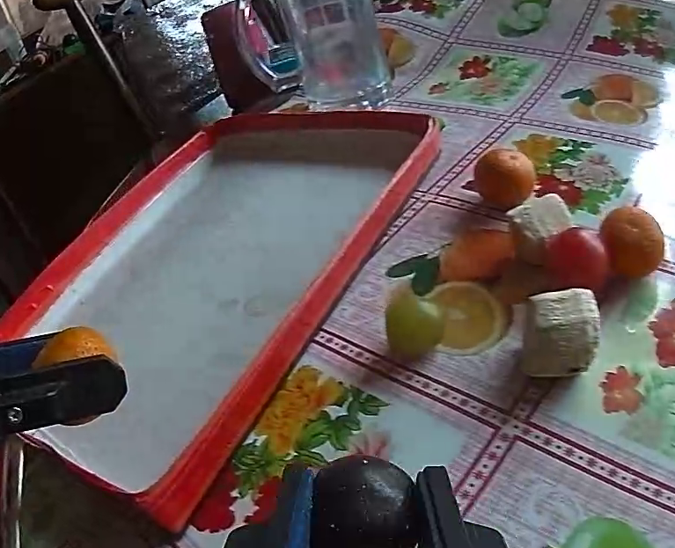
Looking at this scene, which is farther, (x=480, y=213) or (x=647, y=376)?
(x=480, y=213)

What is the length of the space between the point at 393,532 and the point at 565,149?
31.7cm

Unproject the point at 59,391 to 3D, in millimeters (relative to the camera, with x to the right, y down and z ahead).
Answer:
(-85, 33, 146)

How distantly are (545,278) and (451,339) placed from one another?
6.0 cm

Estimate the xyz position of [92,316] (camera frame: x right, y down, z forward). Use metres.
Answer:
(-0.161, 0.024, 0.331)

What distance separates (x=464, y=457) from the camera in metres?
0.195

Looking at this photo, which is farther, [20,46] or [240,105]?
[20,46]

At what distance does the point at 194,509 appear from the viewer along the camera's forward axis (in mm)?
206

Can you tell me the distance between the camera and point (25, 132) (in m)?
1.109

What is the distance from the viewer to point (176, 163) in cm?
42.8

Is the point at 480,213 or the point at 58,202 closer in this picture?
the point at 480,213

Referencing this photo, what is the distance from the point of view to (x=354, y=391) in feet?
0.767

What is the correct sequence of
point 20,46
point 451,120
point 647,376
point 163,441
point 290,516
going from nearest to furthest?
point 290,516
point 647,376
point 163,441
point 451,120
point 20,46

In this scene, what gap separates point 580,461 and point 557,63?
39.1 cm

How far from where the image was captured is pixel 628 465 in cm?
17.1

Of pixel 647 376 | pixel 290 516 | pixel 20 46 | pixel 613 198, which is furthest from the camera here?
pixel 20 46

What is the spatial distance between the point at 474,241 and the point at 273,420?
0.146 metres

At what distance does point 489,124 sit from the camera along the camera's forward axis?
0.398 m

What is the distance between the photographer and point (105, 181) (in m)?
1.276

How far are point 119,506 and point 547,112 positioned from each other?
15.56 inches

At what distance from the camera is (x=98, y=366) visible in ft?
0.517

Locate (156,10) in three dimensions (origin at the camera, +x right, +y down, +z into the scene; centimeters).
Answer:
(-29.2, -43.1, 77.0)

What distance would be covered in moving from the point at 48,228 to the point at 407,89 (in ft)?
3.602
